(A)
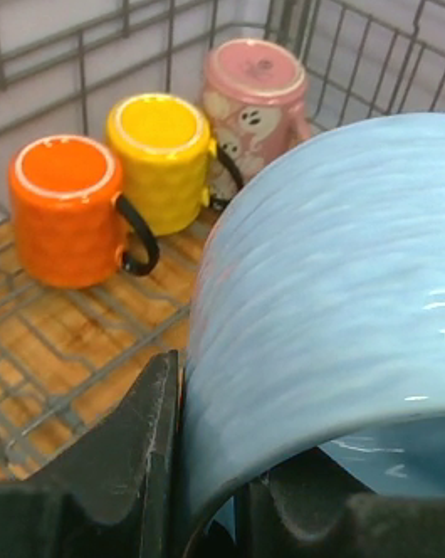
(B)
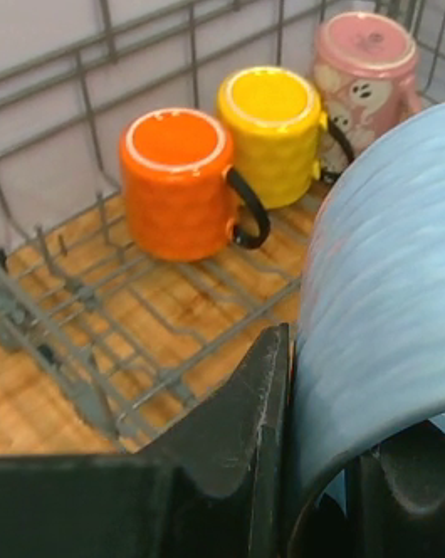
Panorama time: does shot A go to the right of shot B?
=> yes
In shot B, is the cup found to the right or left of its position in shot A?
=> right
